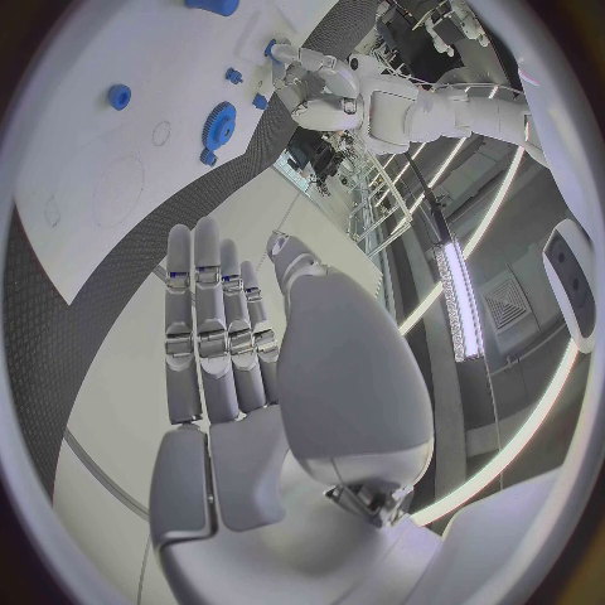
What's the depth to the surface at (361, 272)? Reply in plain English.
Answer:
The depth of the surface at (361, 272) is 1.49 meters.
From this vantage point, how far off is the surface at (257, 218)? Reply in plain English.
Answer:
The distance from the camera to the surface at (257, 218) comes out to 1.24 meters.
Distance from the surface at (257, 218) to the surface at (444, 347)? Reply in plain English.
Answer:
In the real scene, the surface at (444, 347) and the surface at (257, 218) are separated by 2.61 meters, point to point.
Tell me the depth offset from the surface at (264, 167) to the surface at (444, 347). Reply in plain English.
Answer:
The distance from the camera to the surface at (444, 347) exceeds that to the surface at (264, 167) by 1.22 meters.
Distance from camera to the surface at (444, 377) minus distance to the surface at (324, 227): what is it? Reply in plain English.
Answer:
The difference in camera distance, the surface at (444, 377) minus the surface at (324, 227), is 0.29 meters.
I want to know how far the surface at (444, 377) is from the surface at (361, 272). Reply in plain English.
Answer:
The real-world distance between the surface at (444, 377) and the surface at (361, 272) is approximately 1.68 meters.
